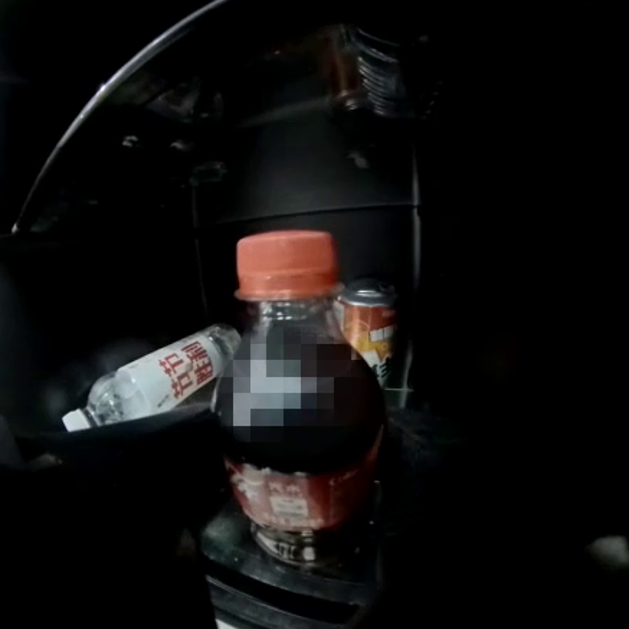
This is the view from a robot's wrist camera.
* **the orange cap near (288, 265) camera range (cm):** 6
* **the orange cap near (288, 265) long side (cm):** 3
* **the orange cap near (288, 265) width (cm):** 2
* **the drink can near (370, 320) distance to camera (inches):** 8
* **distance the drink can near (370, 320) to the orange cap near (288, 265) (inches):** 7
